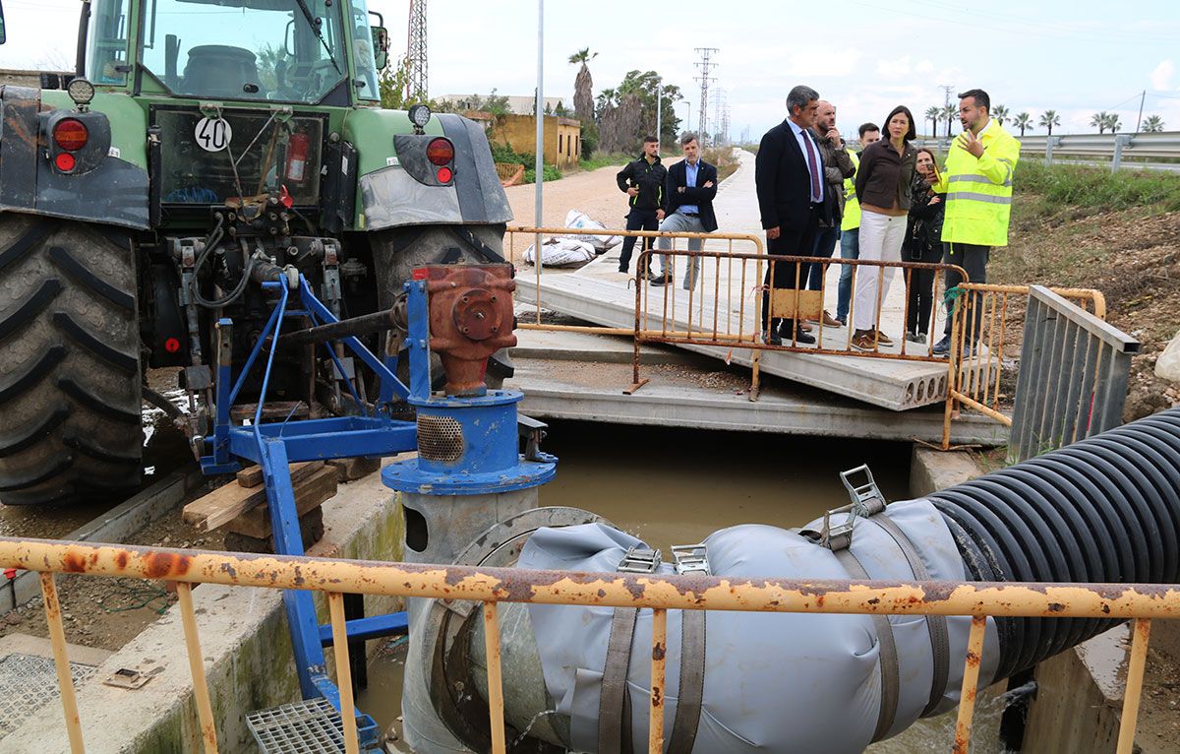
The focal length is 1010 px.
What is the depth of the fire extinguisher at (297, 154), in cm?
479.7
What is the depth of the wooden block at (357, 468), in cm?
493.8
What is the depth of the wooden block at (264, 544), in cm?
401.2
